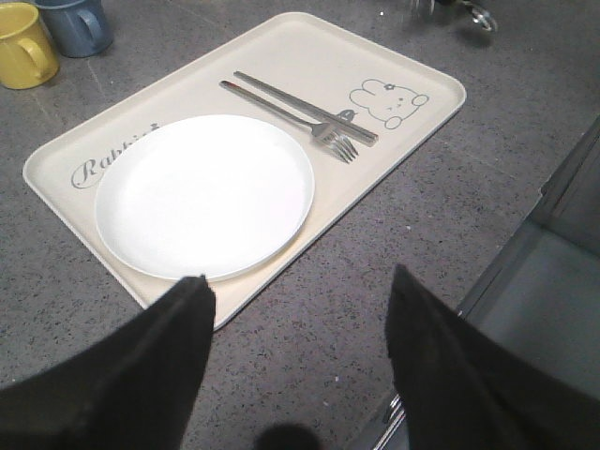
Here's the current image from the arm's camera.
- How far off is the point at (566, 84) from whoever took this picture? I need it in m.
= 0.49
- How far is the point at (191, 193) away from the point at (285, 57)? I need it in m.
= 0.22
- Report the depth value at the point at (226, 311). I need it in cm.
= 33
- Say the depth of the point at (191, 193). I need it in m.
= 0.41
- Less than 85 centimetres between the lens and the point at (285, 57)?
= Yep
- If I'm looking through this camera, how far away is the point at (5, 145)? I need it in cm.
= 47
